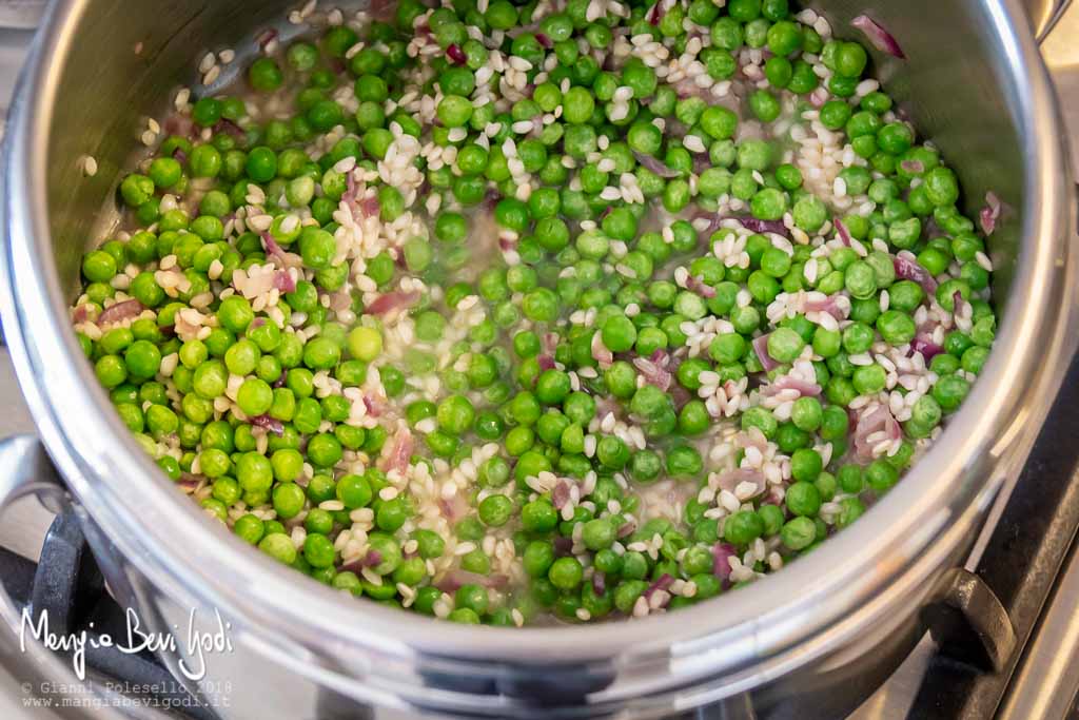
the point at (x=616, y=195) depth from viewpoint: 49.0 cm.
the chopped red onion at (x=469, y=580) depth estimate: 44.7 cm.
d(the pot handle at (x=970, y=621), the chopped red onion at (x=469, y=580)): 12.8 cm.
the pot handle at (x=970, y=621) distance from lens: 42.1 cm.
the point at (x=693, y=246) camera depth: 49.2 cm.
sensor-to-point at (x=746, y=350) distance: 47.3 cm.
